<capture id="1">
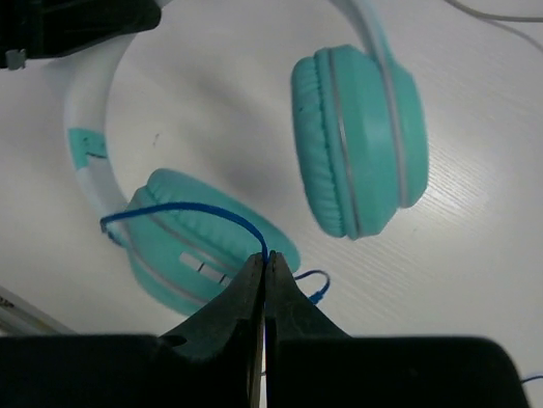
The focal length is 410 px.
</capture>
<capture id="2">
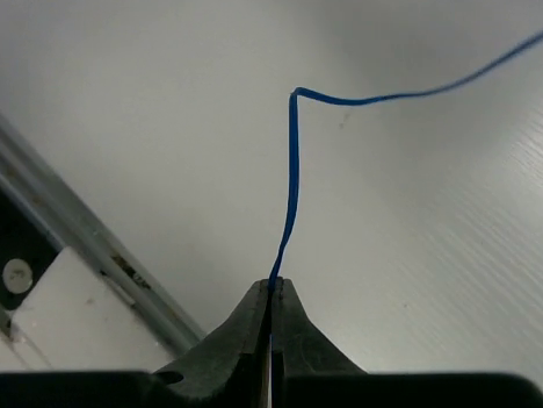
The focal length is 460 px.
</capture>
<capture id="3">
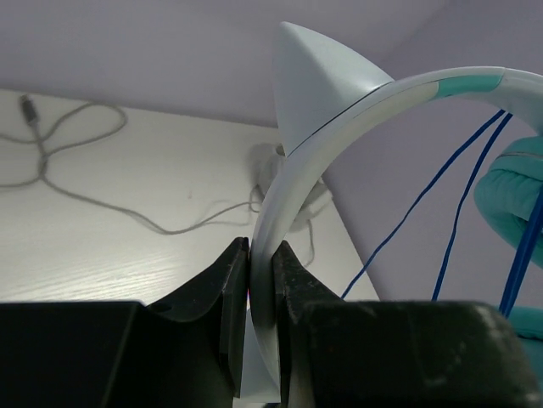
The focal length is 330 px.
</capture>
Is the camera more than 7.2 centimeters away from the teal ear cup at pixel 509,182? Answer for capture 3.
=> Yes.
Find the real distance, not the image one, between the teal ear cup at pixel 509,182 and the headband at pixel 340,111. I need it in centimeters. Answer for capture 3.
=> Around 8.0 centimeters.
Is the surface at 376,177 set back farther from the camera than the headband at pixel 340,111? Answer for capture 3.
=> Yes.
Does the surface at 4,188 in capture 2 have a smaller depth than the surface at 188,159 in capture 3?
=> Yes.
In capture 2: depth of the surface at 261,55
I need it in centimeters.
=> Around 33.9 centimeters.
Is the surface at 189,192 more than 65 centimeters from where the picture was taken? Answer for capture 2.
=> No.
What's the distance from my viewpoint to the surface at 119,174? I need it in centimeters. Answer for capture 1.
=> Around 37.2 centimeters.
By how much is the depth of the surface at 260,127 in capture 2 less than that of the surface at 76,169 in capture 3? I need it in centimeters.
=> 14.9 centimeters.
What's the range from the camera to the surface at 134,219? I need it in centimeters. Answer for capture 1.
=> Around 20.3 centimeters.
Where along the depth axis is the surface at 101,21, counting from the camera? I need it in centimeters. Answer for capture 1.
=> Around 20.1 centimeters.
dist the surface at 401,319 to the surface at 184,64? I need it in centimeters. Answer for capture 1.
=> Around 30.4 centimeters.
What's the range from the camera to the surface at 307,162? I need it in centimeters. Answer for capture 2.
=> Around 32.6 centimeters.
